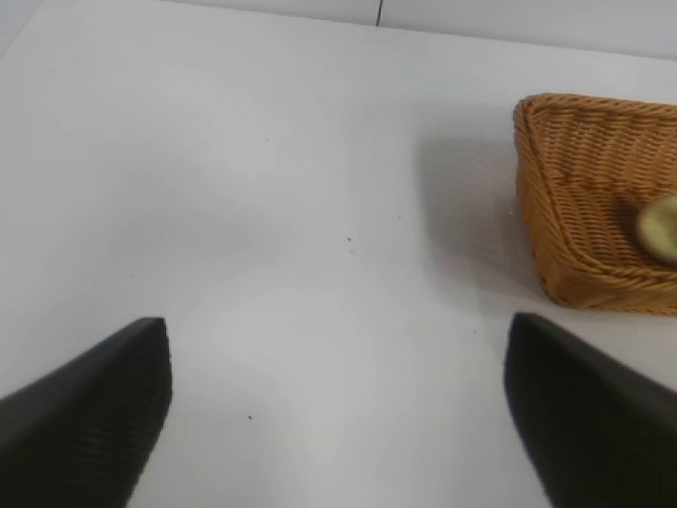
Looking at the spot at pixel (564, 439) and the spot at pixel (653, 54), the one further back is the spot at pixel (653, 54).
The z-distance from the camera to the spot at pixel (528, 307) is 44cm.
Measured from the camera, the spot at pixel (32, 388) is 9cm away.
